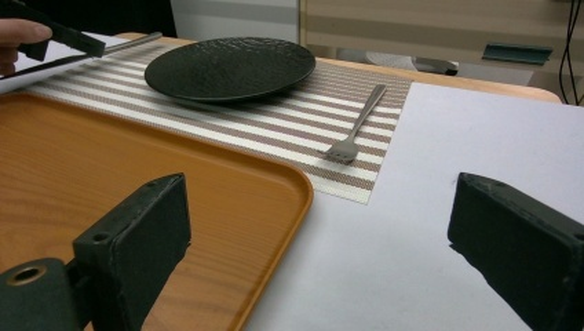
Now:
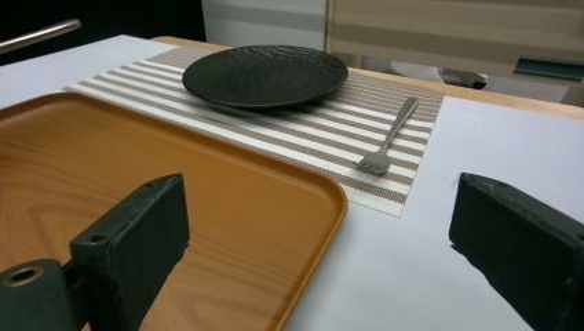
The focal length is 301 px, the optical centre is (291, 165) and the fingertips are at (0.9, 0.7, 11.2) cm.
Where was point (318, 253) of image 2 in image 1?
[283, 245]
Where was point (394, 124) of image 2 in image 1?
[362, 112]
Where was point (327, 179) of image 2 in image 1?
[293, 170]
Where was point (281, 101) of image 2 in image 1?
[248, 93]
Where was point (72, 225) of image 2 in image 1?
[21, 234]
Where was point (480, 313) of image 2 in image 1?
[445, 294]
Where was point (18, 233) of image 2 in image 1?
out of view
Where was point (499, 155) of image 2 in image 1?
[465, 137]
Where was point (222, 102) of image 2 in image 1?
[186, 97]
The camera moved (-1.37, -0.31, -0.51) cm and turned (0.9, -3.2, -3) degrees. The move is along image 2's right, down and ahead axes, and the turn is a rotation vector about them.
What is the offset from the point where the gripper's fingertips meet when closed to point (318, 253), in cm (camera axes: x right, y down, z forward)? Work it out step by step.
Match in image 1: (283, 245)
Lens distortion: small
Without the rotation = (283, 245) rotated by (-0.9, 3.2, 3) degrees = (295, 250)
Parallax in x = 295 - 318 = -23 px
Pixels from centre = 295 - 291 = 4 px
Depth = (focal length * move right - pixels from centre * move ahead) / parallax = (301 * (-1.37) - 4 * (-0.51)) / (-23) = (-412.37 - (-2.04)) / (-23) = -410.33 / (-23) = 17.8 cm
Right of the camera = (x - centre x) * depth / focal length = (318 - 291) * 17.8 / 301 = 1.6 cm
Down from the camera = (y - centre y) * depth / focal length = (253 - 165) * 17.8 / 301 = 5.2 cm
Offset = (right, down, depth) - fingertips = (1.6, 5.2, 17.8) - (0.9, 0.7, 11.2) = (0.7, 4.5, 6.6) cm
Between the fingers? no
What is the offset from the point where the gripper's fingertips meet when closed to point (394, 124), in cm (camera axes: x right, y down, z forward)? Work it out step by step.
Match in image 1: (362, 112)
Lens distortion: small
Without the rotation = (362, 112) rotated by (-0.9, 3.2, 3) degrees = (382, 120)
Parallax in x = 382 - 394 = -12 px
Pixels from centre = 382 - 291 = 91 px
Depth = (focal length * move right - pixels from centre * move ahead) / parallax = (301 * (-1.37) - 91 * (-0.51)) / (-12) = (-412.37 - (-46.41)) / (-12) = -365.96 / (-12) = 30.5 cm
Right of the camera = (x - centre x) * depth / focal length = (394 - 291) * 30.5 / 301 = 10.4 cm
Down from the camera = (y - centre y) * depth / focal length = (124 - 165) * 30.5 / 301 = -4.2 cm
Offset = (right, down, depth) - fingertips = (10.4, -4.2, 30.5) - (0.9, 0.7, 11.2) = (9.5, -4.9, 19.3) cm
Between the fingers? no
